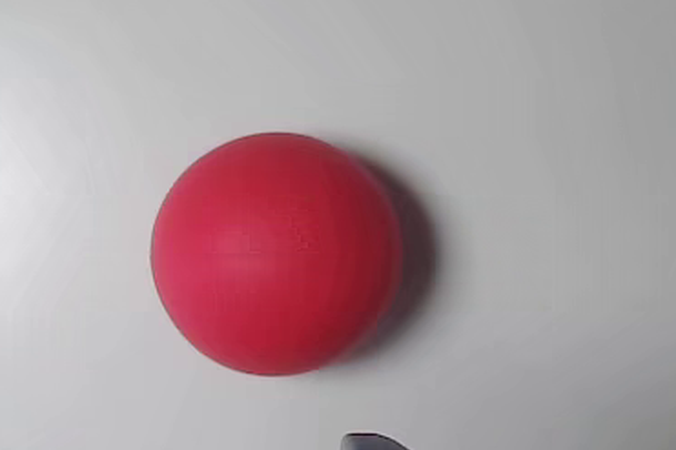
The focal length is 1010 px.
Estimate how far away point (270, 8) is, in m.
0.278
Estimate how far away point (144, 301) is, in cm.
27.8
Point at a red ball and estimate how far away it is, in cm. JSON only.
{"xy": [276, 252], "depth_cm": 22.2}
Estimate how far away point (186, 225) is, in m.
0.230
